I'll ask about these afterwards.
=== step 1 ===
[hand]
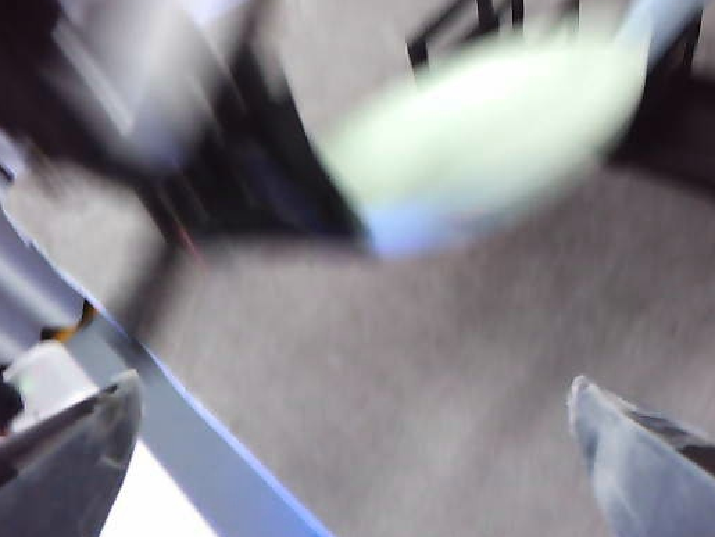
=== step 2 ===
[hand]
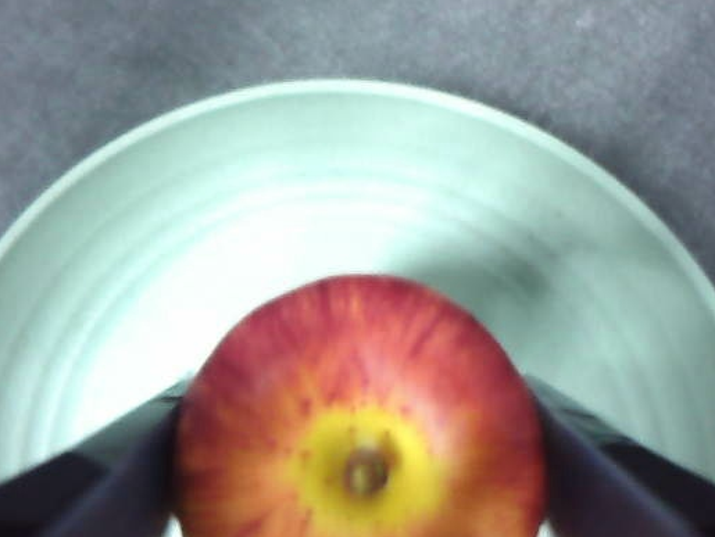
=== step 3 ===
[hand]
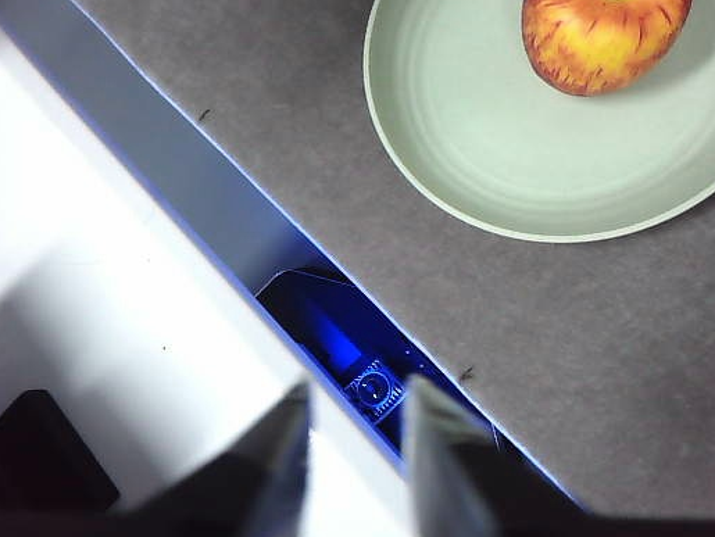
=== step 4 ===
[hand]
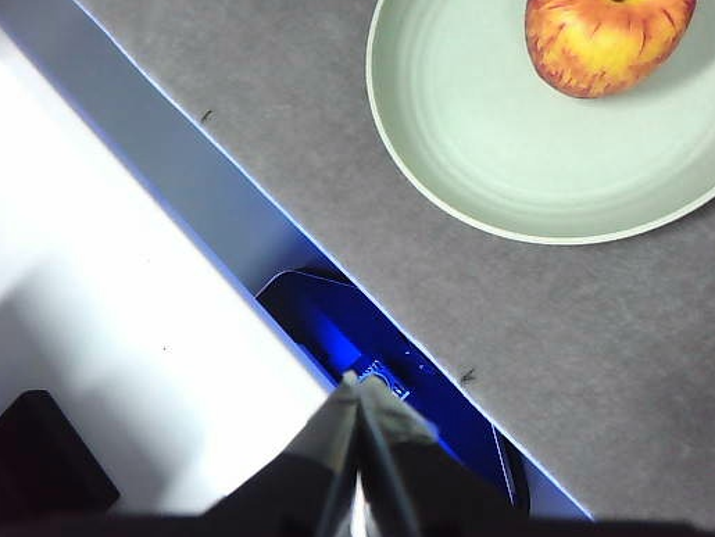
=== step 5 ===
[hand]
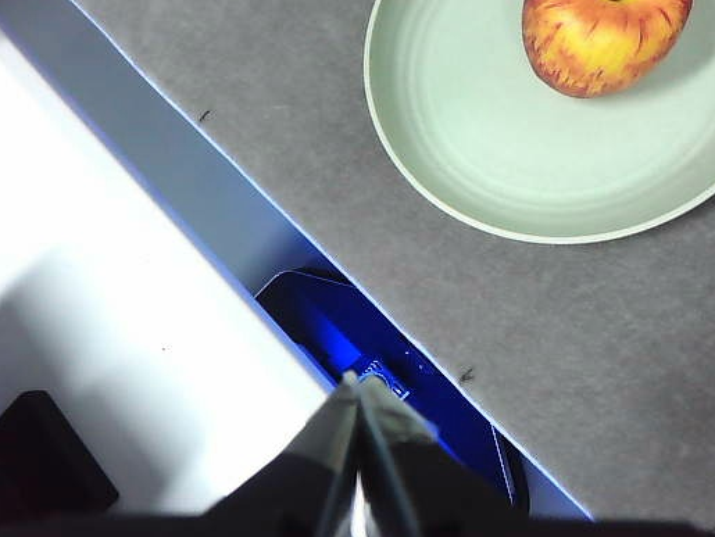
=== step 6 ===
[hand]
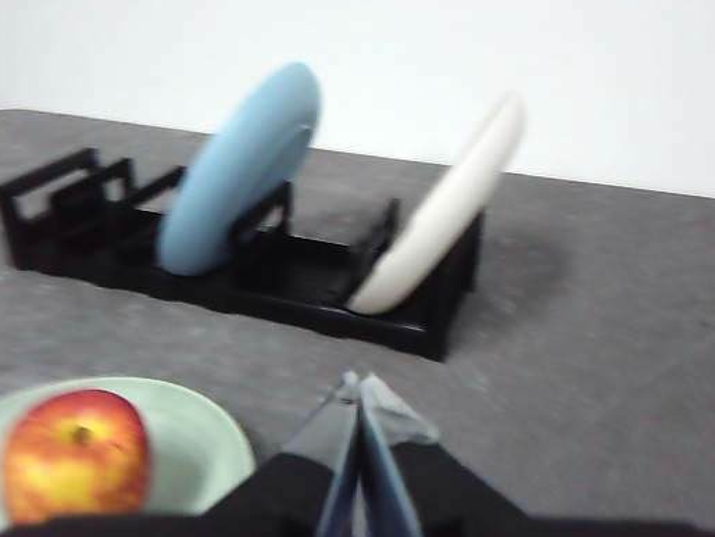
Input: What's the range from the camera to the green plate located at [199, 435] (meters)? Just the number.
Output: 0.377
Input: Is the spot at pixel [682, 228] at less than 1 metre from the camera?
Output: yes
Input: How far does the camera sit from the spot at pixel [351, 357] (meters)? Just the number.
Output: 0.452
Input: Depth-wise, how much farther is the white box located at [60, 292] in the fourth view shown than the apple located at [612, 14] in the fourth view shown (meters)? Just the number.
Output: 0.136
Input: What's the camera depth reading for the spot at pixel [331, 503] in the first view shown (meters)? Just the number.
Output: 0.426
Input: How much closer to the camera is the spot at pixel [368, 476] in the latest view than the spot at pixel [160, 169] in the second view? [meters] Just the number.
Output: 0.044
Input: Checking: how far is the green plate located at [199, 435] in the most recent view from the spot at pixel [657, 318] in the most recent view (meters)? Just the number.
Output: 0.364
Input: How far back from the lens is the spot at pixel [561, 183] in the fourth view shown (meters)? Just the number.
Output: 0.313
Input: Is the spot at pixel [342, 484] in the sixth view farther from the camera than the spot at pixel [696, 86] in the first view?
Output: no
